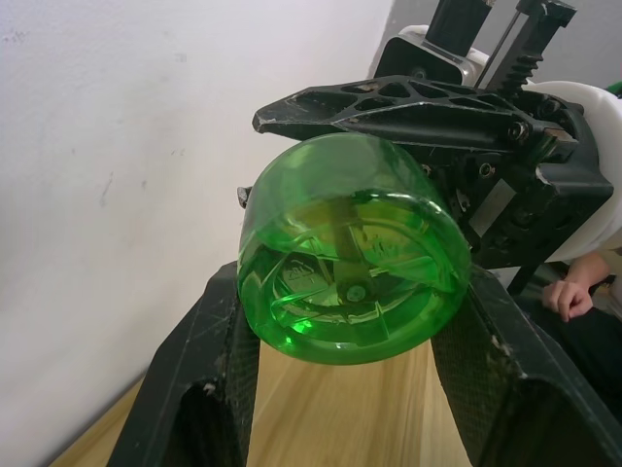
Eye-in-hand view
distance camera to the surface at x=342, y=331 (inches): 3.0
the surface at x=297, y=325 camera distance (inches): 2.9
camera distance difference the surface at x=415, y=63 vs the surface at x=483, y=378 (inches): 2.9
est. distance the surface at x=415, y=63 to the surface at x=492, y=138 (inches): 2.0
